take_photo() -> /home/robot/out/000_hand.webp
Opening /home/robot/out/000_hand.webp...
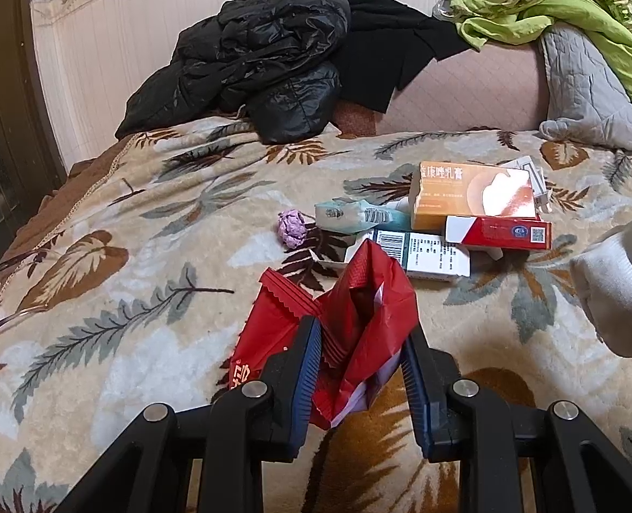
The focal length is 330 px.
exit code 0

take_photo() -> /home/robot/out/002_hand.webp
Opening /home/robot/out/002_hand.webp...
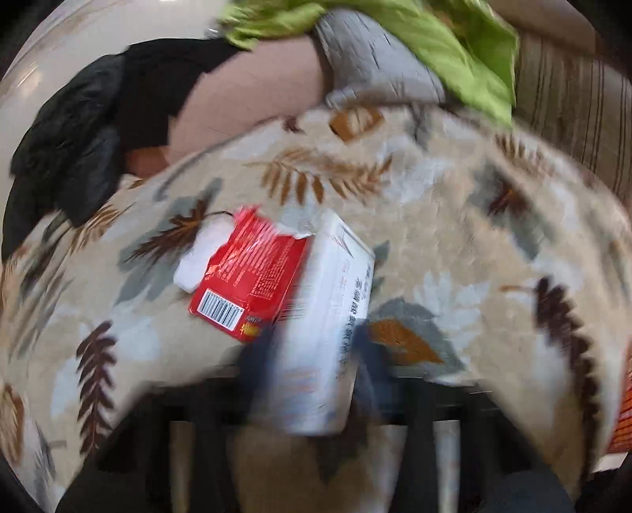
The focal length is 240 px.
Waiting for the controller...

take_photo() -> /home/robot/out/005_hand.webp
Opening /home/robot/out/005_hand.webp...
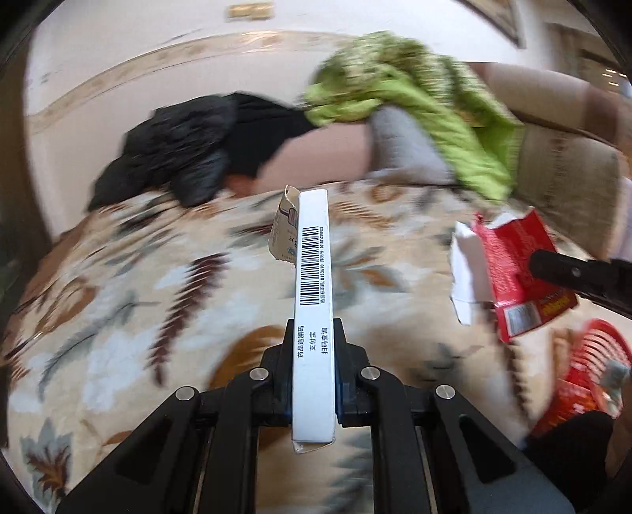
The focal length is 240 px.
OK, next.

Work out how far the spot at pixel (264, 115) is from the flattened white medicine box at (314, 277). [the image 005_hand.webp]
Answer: ~71.5 cm
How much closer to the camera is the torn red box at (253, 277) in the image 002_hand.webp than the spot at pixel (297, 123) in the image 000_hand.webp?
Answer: 37.2 cm
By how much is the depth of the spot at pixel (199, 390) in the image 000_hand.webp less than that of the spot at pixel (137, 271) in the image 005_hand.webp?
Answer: 9.3 cm
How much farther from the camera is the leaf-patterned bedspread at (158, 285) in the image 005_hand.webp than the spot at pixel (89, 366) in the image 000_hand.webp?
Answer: 6.9 cm
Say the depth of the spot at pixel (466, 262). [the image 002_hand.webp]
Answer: ~15.7 cm
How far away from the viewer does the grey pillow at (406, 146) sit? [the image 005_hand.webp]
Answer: ~59.5 cm
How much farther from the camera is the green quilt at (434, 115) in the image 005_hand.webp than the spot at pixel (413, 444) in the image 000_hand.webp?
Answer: 42.8 cm
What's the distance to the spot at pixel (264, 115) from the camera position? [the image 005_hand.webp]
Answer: ~62.5 cm
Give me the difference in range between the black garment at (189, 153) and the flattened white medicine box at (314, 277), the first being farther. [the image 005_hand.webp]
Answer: ~41.5 cm
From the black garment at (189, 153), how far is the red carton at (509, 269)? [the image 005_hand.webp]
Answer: ~64.9 cm
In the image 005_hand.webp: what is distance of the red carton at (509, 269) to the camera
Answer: ~11.6 cm
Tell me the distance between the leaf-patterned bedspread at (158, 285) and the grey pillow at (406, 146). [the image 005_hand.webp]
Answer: ~67.0 cm
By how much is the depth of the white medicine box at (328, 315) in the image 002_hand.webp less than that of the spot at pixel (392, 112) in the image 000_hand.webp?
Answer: 47.1 cm
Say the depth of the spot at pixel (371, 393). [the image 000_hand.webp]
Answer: ~10.3 cm
